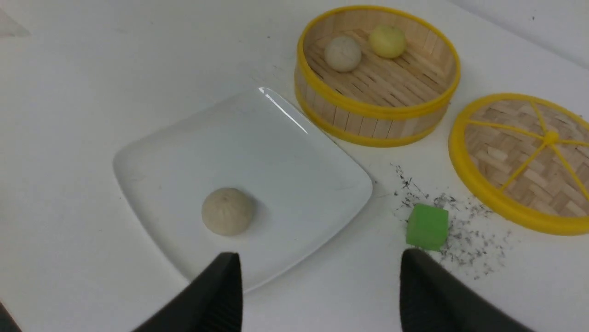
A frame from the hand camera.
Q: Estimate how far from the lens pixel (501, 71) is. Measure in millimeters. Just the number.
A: 592
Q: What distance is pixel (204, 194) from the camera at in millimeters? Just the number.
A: 459
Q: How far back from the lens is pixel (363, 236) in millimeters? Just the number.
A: 434
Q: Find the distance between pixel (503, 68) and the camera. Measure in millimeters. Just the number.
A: 596
